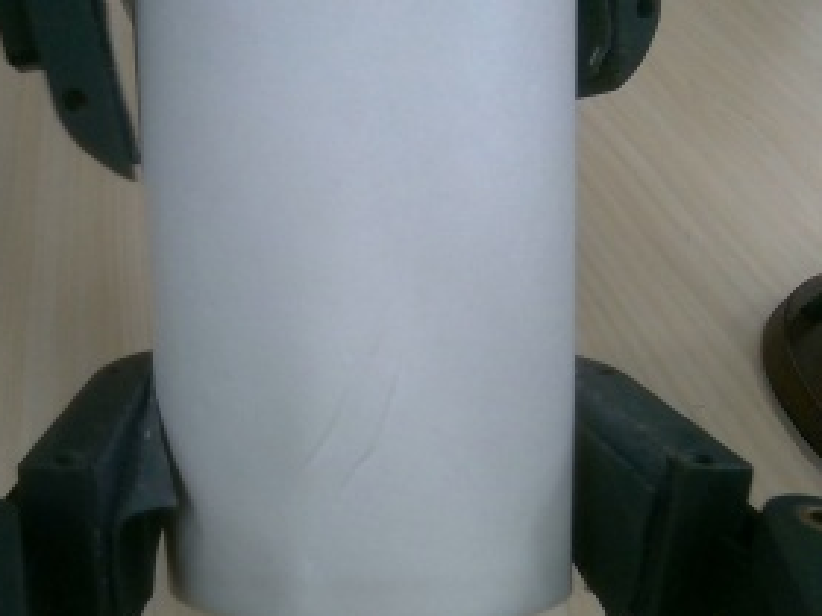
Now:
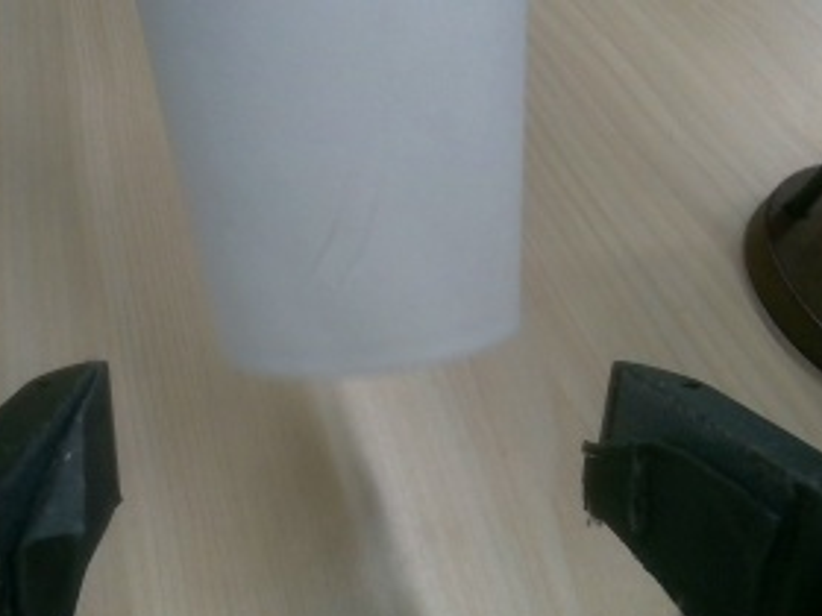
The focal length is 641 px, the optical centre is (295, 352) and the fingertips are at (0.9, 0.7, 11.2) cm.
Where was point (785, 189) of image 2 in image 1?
[803, 292]
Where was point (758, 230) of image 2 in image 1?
[777, 331]
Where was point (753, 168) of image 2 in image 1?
[770, 269]
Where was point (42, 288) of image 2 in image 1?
[63, 350]
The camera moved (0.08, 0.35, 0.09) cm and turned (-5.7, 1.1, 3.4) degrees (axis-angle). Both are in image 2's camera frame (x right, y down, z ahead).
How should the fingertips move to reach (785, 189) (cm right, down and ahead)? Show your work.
Match in image 1: (803, 292)
Lens distortion: small
Without the rotation = (803, 292) rotated by (5.7, -1.1, -3.4) degrees = (785, 198)
Shift in y = 198 − 189 = 9 px, too small to triangulate
Depth by eye ≈ 21.7 cm
Right of the camera ≈ 16.8 cm
Down from the camera ≈ -5.6 cm
Offset = (right, down, depth) − fingertips = (16.8, -5.6, 21.7) − (0.9, 0.7, 11.2) = (15.9, -6.3, 10.5) cm
If I closed now, would that point be between the fingertips? no
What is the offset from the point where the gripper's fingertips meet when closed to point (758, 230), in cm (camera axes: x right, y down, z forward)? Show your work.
Match in image 1: (777, 331)
Lens distortion: small
Without the rotation = (777, 331) rotated by (5.7, -1.1, -3.4) degrees = (759, 239)
Shift in y = 239 − 230 = 9 px, too small to triangulate
Depth by eye ≈ 21.2 cm
Right of the camera ≈ 15.5 cm
Down from the camera ≈ -4.1 cm
Offset = (right, down, depth) − fingertips = (15.5, -4.1, 21.2) − (0.9, 0.7, 11.2) = (14.6, -4.8, 10.0) cm
If I closed now, would that point be between the fingertips? no
